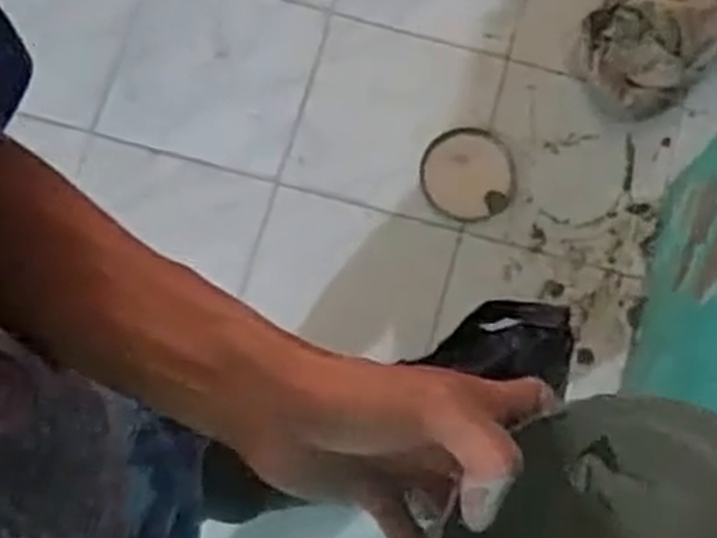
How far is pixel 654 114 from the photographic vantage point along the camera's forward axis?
1.457 meters

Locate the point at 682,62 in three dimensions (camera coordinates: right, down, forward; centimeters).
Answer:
(49.9, -31.9, 140.6)

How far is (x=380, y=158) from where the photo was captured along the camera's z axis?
1.485 metres

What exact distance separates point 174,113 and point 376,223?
1.142 feet

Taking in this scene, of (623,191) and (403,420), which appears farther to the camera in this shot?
(623,191)

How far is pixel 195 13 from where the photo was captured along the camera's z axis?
1.536m

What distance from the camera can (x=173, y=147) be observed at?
148.8 cm

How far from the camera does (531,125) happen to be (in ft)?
4.830

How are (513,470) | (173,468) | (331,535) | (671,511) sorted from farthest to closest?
(331,535) → (173,468) → (671,511) → (513,470)

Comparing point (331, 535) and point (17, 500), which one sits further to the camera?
point (331, 535)

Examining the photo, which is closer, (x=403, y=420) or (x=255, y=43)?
(x=403, y=420)

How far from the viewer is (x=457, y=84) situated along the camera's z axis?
150.9 centimetres

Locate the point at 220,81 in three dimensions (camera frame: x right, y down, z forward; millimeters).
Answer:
(-210, -292, 1512)

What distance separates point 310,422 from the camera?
37.3 cm

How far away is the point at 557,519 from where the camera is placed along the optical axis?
0.409 m

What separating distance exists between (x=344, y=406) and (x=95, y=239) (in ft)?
0.434

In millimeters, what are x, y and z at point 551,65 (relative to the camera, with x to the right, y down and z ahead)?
(311, -327, 1491)

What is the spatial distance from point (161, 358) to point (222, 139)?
112.8 cm

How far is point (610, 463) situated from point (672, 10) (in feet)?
3.890

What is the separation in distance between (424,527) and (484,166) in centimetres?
108.8

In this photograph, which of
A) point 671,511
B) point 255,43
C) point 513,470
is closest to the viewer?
point 513,470

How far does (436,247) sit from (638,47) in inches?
17.61

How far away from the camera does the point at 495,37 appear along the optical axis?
5.005ft
